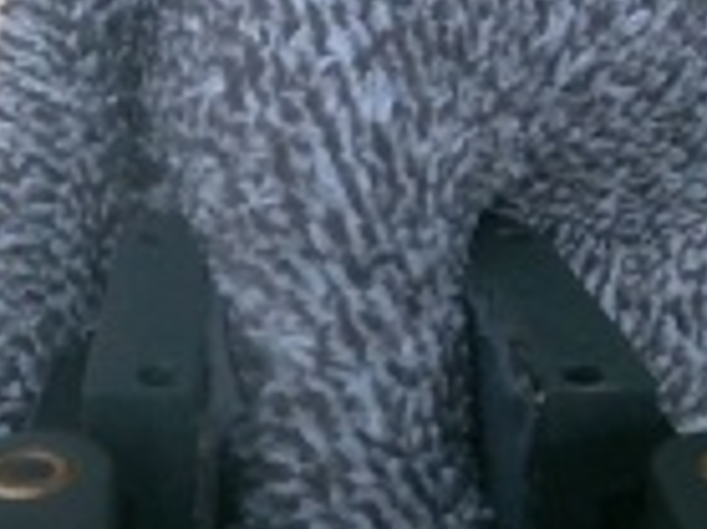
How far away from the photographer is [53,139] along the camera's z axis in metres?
0.091

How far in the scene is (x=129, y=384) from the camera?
0.072 metres

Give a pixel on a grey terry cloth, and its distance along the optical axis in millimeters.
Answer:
(414, 2), 88 millimeters

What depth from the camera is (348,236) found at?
8.2 cm

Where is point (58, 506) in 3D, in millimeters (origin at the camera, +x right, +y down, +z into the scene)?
(-18, 14, 64)

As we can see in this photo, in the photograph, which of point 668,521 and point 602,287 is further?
point 602,287

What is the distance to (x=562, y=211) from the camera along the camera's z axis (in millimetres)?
95

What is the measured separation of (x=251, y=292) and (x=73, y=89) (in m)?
0.025

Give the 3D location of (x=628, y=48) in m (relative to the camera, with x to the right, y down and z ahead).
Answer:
(0.022, -0.017, 0.091)

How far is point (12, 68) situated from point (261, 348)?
0.111 ft

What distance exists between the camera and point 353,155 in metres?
0.083

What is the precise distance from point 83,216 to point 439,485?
0.037 meters

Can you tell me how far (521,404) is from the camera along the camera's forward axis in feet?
0.242

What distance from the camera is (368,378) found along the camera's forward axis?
7.9 cm

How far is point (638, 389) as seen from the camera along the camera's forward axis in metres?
0.073

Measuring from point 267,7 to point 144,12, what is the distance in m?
0.013

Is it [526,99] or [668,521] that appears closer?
[668,521]
